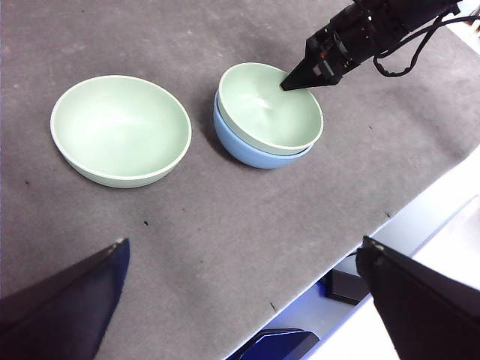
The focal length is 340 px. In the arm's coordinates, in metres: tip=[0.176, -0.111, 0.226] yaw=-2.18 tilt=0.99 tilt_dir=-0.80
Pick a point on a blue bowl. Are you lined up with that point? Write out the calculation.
Blue bowl: pixel (229, 139)
Spot straight below the gripper: (180, 345)
Offset right in the picture ≈ 0.030 m
Offset up in the picture ≈ 0.211 m
Picture right, in the arm's axes = (cos(yaw), sin(yaw)) = (cos(-2.18), sin(-2.18)) = (-0.572, -0.820)
Picture up, in the arm's axes = (-sin(yaw), cos(yaw)) = (0.820, -0.572)
Move = offset right × picture right + offset up × picture up = 0.030 × (-0.572, -0.820) + 0.211 × (0.820, -0.572) = (0.156, -0.145) m
Target = tip + move = (0.176, -0.111) + (0.156, -0.145) = (0.332, -0.256) m
Length of the move = √(0.156² + (-0.145)²) = 0.213 m
Lined up (within 0.02 m)? 0.213 ≥ 0.02, so no
